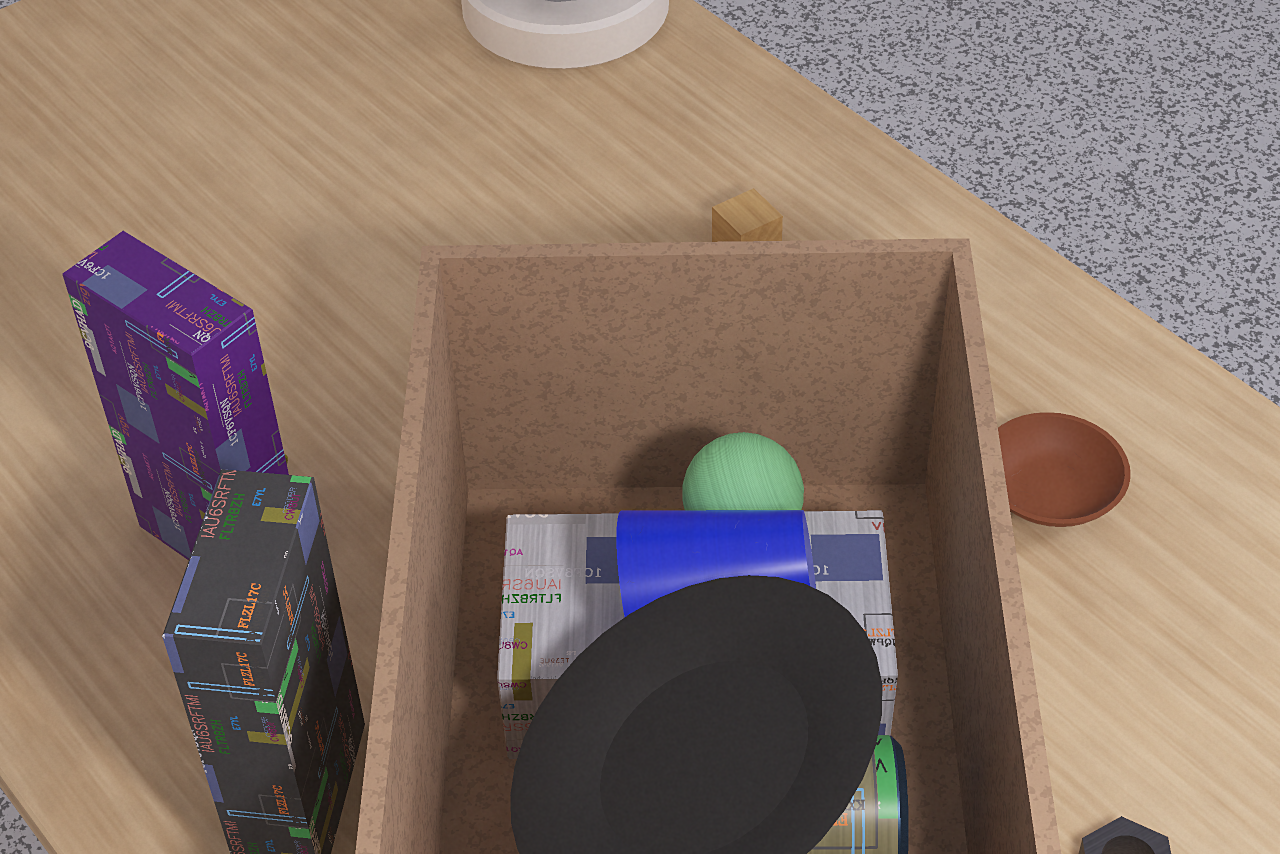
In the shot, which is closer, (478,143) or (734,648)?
(734,648)

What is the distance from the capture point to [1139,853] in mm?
957

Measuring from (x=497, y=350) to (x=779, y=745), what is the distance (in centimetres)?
29.1

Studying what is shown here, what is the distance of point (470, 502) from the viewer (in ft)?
3.664

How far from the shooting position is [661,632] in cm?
90.3

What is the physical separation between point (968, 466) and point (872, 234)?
335 mm

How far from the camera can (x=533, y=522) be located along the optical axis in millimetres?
1016

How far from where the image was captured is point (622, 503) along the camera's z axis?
111.4 centimetres

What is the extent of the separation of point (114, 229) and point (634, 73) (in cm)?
34.4

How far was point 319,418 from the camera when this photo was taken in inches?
45.85

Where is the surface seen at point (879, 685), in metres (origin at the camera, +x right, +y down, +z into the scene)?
(0.093, 0.101, 0.824)

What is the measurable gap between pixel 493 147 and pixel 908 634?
1.463 ft

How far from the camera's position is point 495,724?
3.349 ft

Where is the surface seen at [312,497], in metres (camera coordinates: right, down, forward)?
(-0.138, 0.030, 0.892)

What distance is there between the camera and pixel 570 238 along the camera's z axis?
1.259 meters

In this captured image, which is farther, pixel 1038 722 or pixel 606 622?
pixel 606 622

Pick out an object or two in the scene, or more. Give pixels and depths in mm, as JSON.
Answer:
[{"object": "cube", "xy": [746, 219], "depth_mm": 1223}, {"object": "plate", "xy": [703, 727], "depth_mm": 867}]

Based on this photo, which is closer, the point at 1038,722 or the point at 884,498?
the point at 1038,722
